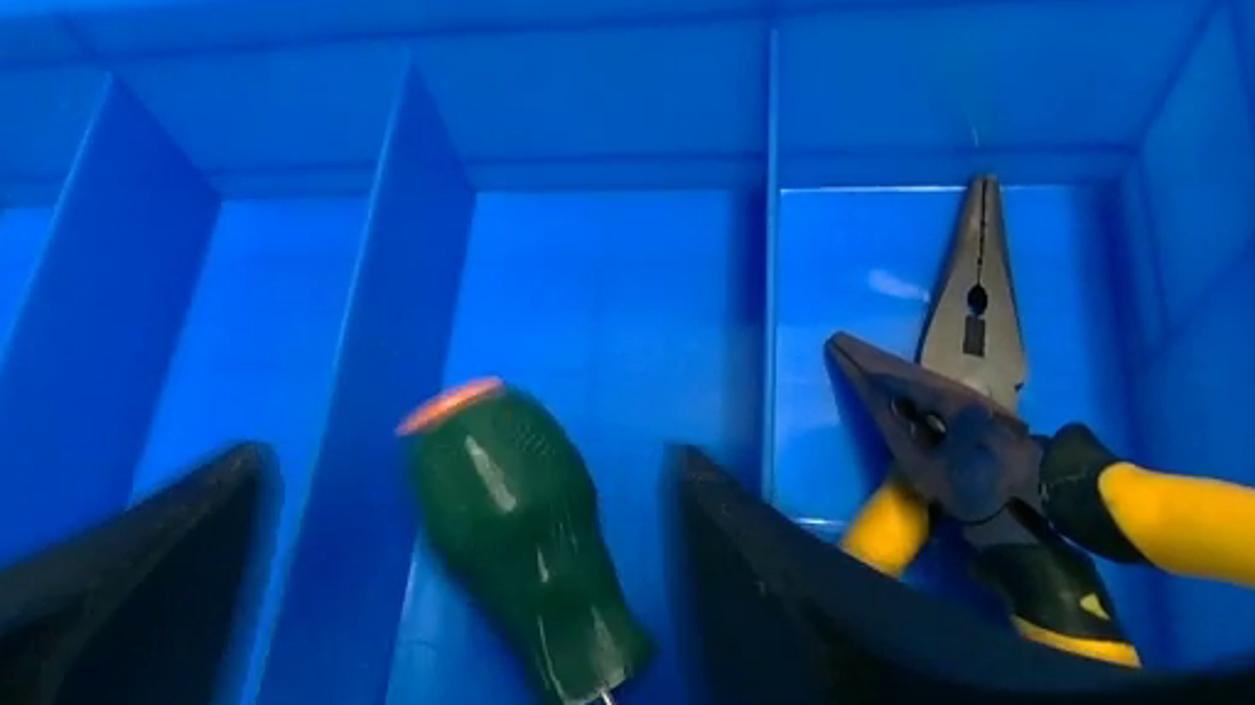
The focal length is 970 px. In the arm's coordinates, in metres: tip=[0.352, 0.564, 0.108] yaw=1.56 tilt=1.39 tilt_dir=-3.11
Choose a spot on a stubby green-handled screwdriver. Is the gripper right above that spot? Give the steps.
Stubby green-handled screwdriver: pixel (509, 504)
Going straight down, the gripper lands at: (522, 553)
Error right in the image ≈ -0.001 m
Error up in the image ≈ 0.009 m
Image right, in the arm's axes = (cos(yaw), sin(yaw)) = (cos(1.56), sin(1.56)) = (0.011, 1.000)
Image up, in the arm's axes = (-sin(yaw), cos(yaw)) = (-1.000, 0.011)
Move = error right · image right + error up · image up = -0.001 · (0.011, 1.000) + 0.009 · (-1.000, 0.011) = (-0.009, -0.001) m
Target = tip + move = (0.352, 0.564) + (-0.009, -0.001) = (0.343, 0.563) m
Length of the move = √((-0.009)² + (-0.001)²) = 0.009 m
Lined up (within 0.02 m)? 0.009 < 0.02, so yes
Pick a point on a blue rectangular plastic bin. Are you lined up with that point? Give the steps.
Blue rectangular plastic bin: pixel (60, 237)
Going straight down, the gripper lands at: (522, 553)
Error right in the image ≈ -0.108 m
Error up in the image ≈ 0.077 m
Image right, in the arm's axes = (cos(yaw), sin(yaw)) = (cos(1.56), sin(1.56)) = (0.011, 1.000)
Image up, in the arm's axes = (-sin(yaw), cos(yaw)) = (-1.000, 0.011)
Move = error right · image right + error up · image up = -0.108 · (0.011, 1.000) + 0.077 · (-1.000, 0.011) = (-0.078, -0.107) m
Target = tip + move = (0.352, 0.564) + (-0.078, -0.107) = (0.274, 0.457) m
Length of the move = √((-0.078)² + (-0.107)²) = 0.132 m
Lined up (within 0.02 m)? 0.132 ≥ 0.02, so no
